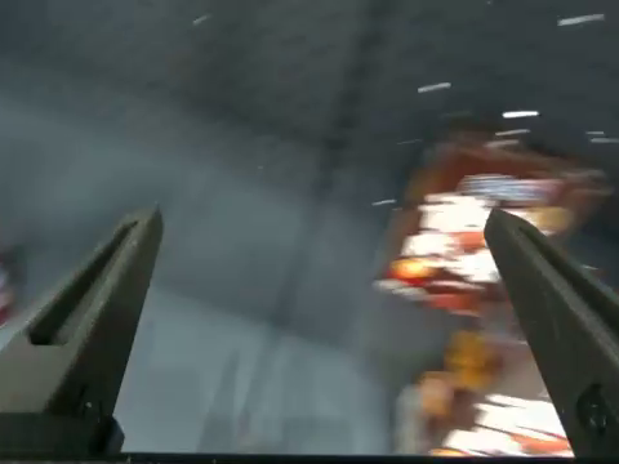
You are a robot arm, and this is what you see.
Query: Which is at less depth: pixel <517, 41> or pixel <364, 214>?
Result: pixel <517, 41>
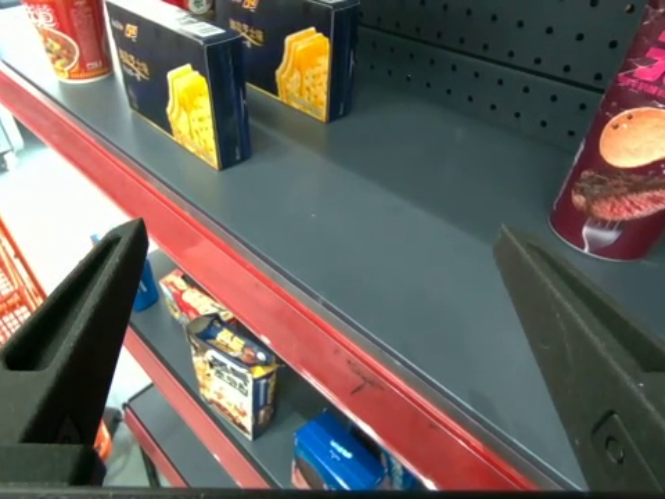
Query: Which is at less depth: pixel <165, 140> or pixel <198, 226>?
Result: pixel <198, 226>
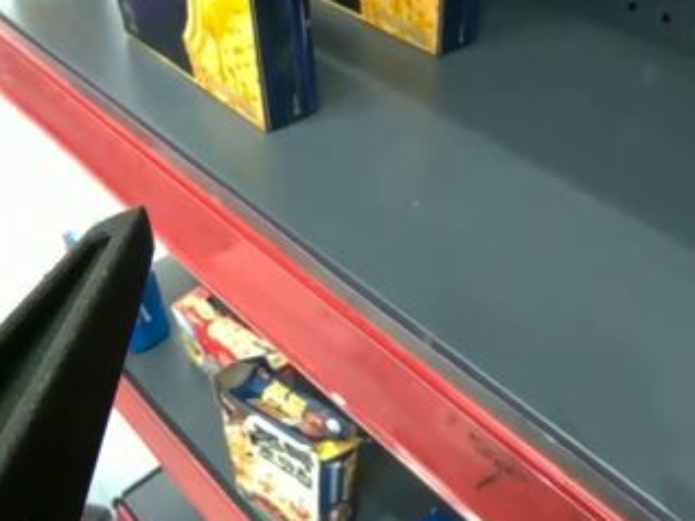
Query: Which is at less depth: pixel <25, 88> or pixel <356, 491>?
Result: pixel <25, 88>
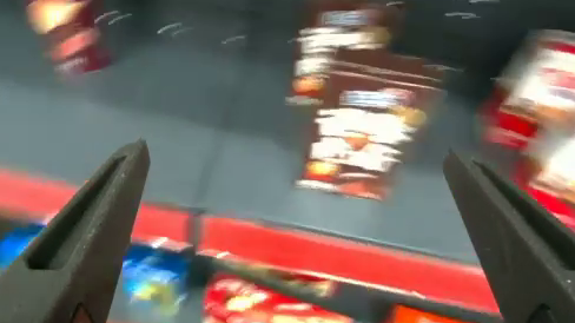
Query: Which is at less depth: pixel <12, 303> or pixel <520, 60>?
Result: pixel <12, 303>
